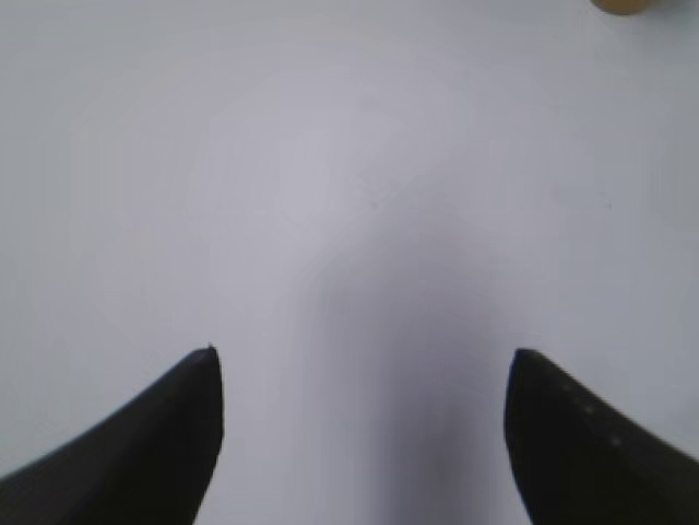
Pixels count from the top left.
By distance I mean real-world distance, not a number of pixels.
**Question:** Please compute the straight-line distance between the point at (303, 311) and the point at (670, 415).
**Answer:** 24.2 centimetres

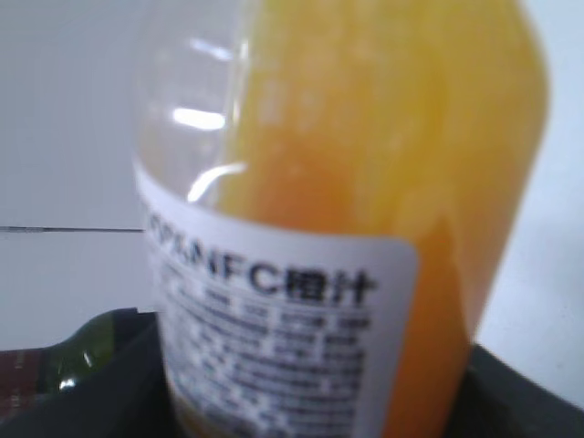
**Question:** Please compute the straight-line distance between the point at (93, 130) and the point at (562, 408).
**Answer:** 39.0 centimetres

